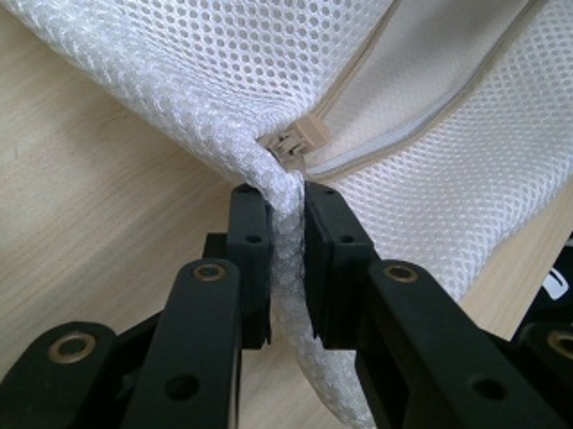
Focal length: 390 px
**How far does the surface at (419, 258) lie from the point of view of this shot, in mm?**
146

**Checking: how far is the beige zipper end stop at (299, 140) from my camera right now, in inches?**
5.9

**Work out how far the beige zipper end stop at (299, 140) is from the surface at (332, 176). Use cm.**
2.2

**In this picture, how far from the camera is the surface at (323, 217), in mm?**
87

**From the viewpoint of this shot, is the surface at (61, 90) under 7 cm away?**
no

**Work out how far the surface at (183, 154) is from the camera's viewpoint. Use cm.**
14.7

